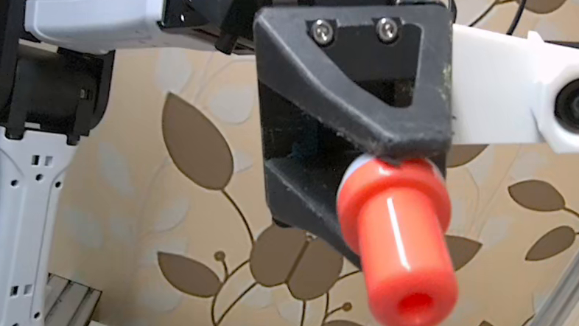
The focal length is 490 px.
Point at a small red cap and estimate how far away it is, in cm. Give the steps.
Pixel: (393, 200)
Endpoints: (352, 249), (444, 241)
Span in pixels = sqrt((444 - 352)^2 + (249 - 241)^2) = 92 px
Actual span ≈ 2.0 cm
Depth = focal length * actual span / span in pixels = 490 * 2.0 / 92 = 10.7 cm
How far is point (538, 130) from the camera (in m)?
0.21
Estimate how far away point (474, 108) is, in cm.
20.6
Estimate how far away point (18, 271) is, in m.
0.43
